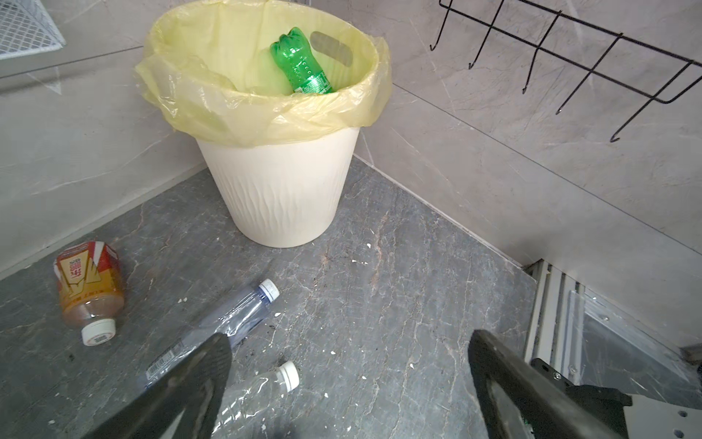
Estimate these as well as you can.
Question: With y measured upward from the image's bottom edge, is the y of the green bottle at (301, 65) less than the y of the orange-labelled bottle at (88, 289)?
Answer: no

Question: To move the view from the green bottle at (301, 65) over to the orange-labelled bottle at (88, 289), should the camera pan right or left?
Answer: left

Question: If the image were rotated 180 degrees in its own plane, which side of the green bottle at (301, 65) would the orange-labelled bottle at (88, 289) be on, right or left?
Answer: right

